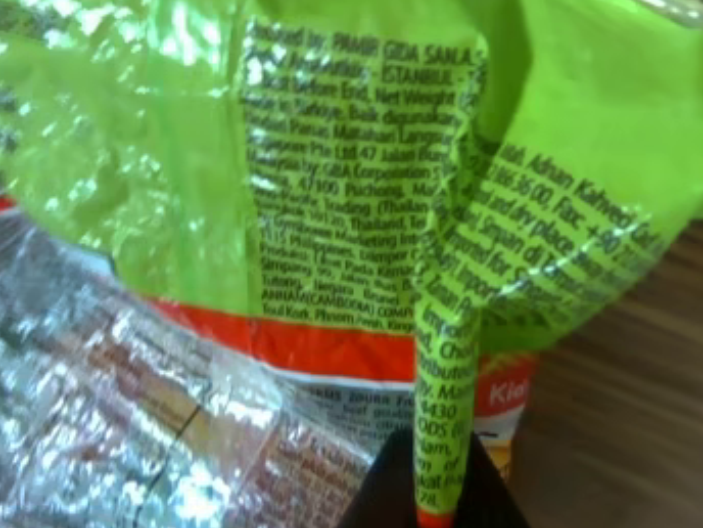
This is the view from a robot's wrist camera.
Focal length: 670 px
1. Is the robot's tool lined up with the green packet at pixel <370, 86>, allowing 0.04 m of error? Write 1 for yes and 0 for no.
0
